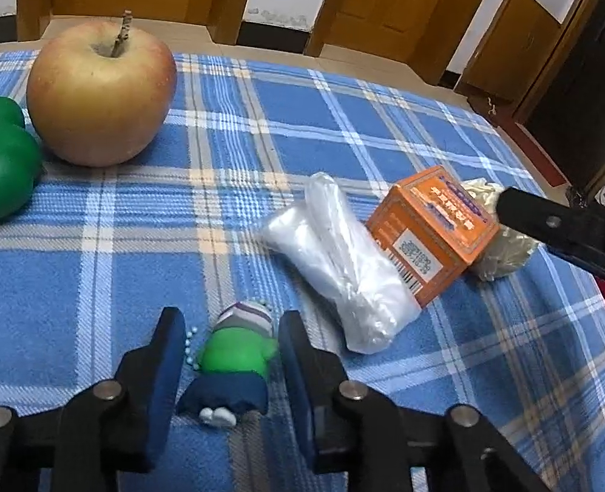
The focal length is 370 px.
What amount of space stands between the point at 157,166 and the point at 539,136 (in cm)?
308.7

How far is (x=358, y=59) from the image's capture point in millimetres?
1875

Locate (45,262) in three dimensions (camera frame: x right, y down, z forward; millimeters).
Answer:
(-94, 8, 114)

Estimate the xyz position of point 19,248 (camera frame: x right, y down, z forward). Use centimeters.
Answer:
(-10.7, 0.3, 11.2)

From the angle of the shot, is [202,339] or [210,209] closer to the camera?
[202,339]

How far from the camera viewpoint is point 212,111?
0.20 m

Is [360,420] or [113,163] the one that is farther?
[113,163]

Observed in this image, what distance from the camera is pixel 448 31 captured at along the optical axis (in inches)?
72.86

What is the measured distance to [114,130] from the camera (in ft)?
0.42

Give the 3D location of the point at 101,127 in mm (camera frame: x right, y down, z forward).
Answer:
(-76, -45, 123)

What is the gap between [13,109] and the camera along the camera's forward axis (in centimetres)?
12.2

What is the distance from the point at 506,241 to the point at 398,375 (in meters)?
0.09

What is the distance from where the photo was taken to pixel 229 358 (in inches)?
4.03

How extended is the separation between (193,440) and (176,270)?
0.209ft

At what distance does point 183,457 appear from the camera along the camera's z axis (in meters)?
0.10

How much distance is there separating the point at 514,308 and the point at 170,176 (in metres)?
0.21

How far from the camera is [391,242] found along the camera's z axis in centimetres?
14.8

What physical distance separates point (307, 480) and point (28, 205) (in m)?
0.15

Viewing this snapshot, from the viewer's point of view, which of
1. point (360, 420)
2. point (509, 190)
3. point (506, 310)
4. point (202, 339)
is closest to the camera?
point (360, 420)

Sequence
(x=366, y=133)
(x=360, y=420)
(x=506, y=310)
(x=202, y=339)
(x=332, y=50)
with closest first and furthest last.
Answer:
1. (x=360, y=420)
2. (x=202, y=339)
3. (x=506, y=310)
4. (x=366, y=133)
5. (x=332, y=50)

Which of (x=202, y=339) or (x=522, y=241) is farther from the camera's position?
(x=522, y=241)

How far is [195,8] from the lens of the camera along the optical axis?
1441 millimetres
